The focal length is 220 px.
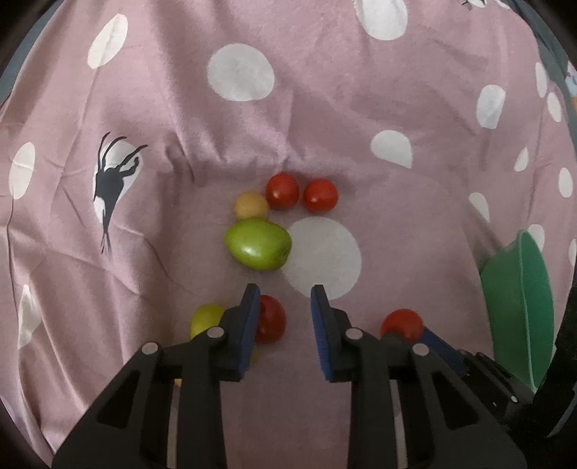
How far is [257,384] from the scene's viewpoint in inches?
4.61

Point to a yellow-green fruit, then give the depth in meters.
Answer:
[206, 319], 0.106 meters

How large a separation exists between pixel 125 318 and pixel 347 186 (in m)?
0.197

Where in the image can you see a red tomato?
(271, 319)

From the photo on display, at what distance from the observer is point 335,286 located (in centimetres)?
16.2

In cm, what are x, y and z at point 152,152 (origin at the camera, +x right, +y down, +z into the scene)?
(-10.6, -6.4, 13.9)

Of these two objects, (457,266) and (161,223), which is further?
(457,266)

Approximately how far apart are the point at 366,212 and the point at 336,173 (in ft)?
0.155

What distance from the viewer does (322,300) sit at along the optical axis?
103 mm

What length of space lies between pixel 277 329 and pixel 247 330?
42mm

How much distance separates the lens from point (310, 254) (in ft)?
0.557

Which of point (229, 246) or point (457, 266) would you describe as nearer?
point (229, 246)

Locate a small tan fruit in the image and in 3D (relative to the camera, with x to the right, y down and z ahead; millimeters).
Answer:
(251, 205), at (-26, -21, 154)

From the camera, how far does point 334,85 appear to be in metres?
0.190

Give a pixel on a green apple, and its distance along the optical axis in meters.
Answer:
(258, 244), 0.134 meters

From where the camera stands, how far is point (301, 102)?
0.189 m

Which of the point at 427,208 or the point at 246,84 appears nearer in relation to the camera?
the point at 246,84

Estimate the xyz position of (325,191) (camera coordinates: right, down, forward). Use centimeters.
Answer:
(3.0, -3.6, 17.5)

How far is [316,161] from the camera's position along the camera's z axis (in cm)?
17.5

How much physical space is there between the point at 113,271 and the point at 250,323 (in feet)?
0.367

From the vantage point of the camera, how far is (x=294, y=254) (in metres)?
0.167
